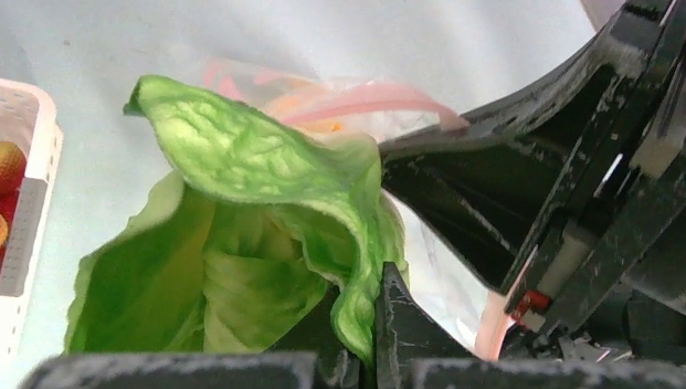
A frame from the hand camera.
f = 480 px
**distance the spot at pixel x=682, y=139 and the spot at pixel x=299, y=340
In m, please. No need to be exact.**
Roughly 0.09 m

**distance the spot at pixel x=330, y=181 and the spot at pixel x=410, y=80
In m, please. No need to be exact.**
Roughly 0.44 m

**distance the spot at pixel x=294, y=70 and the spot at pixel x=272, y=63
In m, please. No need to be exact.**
Roughly 0.02 m

